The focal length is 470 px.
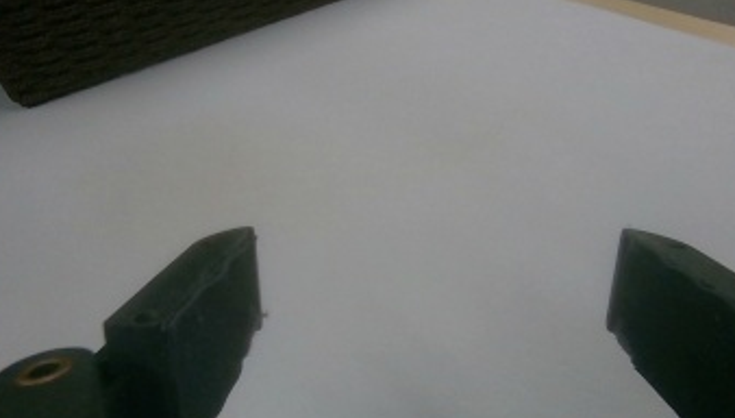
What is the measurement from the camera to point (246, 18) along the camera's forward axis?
434mm

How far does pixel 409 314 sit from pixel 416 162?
107 millimetres

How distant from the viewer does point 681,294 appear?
2.95 inches

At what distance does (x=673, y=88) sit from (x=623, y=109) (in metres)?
0.051

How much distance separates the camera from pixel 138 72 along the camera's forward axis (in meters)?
0.395

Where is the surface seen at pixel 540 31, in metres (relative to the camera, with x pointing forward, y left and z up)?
(0.402, -0.149, 0.152)

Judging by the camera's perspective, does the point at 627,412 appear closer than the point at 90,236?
Yes

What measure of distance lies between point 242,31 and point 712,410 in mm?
447

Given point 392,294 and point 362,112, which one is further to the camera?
point 362,112

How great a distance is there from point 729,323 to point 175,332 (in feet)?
0.261

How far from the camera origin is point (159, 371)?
6.5 centimetres

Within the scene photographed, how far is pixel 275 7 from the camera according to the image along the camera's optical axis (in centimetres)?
44.6

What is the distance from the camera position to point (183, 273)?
7.9cm

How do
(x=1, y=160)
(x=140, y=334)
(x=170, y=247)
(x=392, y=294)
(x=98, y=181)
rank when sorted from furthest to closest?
(x=1, y=160)
(x=98, y=181)
(x=170, y=247)
(x=392, y=294)
(x=140, y=334)

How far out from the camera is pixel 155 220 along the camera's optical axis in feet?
0.854

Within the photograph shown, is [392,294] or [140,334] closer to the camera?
[140,334]

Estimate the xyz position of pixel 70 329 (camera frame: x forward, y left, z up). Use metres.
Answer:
(0.212, 0.130, -0.053)

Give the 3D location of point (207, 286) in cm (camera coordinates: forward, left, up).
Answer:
(7.5, 2.5, -1.2)

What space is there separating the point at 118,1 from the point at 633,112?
378 millimetres

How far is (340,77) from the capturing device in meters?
0.365

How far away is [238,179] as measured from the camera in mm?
281

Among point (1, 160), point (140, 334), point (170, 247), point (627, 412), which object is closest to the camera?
point (140, 334)

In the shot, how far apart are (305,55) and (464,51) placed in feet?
0.427
